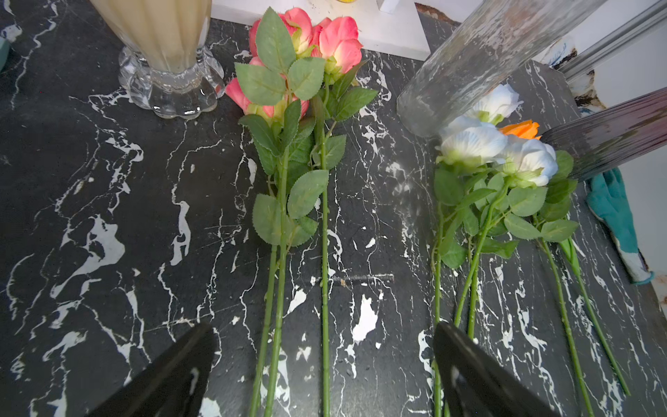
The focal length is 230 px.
The nearer to the camera, of the spot at pixel column 436, row 26 and the spot at pixel column 471, row 103, is the spot at pixel column 471, row 103.
Out of the spot at pixel column 545, row 223 and the spot at pixel column 408, row 320, the one further from the camera is the spot at pixel column 545, row 223.
Measured from the camera, the closer of the spot at pixel column 420, row 30 and the spot at pixel column 166, row 82 is the spot at pixel column 166, row 82.
